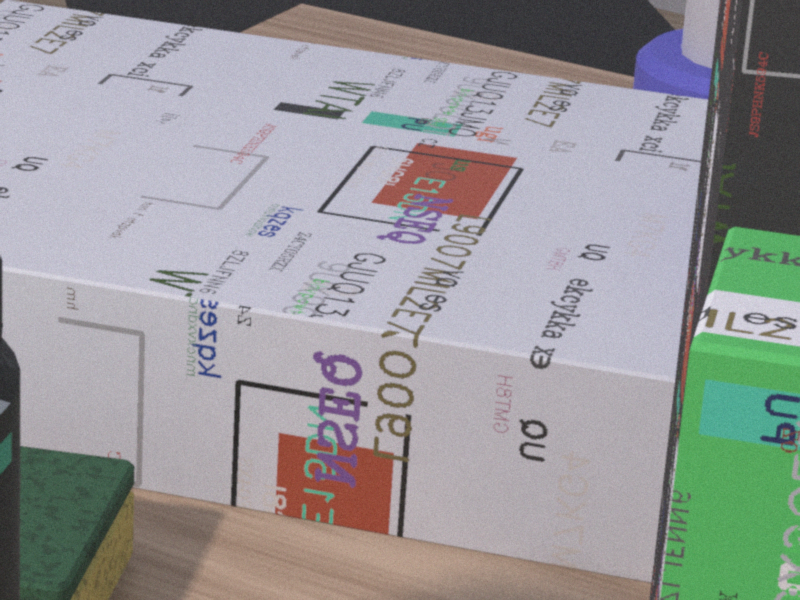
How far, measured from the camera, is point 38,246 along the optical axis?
1.967ft

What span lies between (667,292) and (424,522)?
8.0 cm

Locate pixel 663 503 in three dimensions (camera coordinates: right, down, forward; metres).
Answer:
(0.046, 0.036, 0.441)

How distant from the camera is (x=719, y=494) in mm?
276

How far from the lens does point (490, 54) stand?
36.32 inches

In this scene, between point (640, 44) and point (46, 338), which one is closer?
point (46, 338)

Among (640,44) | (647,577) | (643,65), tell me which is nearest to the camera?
(647,577)

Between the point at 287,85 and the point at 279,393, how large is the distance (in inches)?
6.30

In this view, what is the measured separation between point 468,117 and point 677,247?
0.10m

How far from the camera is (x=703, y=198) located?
15.91 inches

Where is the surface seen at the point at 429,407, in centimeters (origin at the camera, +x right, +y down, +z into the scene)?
(0.7, 2.4, 57.2)

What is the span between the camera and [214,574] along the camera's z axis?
567 millimetres

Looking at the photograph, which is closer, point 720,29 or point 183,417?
point 720,29

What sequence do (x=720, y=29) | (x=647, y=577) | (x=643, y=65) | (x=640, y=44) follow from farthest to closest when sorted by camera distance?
(x=640, y=44), (x=643, y=65), (x=647, y=577), (x=720, y=29)

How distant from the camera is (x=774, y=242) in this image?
0.30m

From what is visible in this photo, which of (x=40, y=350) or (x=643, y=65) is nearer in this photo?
(x=40, y=350)

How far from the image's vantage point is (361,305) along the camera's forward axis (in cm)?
58.0

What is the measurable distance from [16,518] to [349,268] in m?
0.22

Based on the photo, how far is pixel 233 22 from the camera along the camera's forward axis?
179.5 cm

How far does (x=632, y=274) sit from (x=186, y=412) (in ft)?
0.37

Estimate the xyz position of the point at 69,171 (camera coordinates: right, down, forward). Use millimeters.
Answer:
(-85, -33, 646)

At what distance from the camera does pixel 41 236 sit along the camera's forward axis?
60.5 centimetres

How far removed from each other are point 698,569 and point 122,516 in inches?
11.46
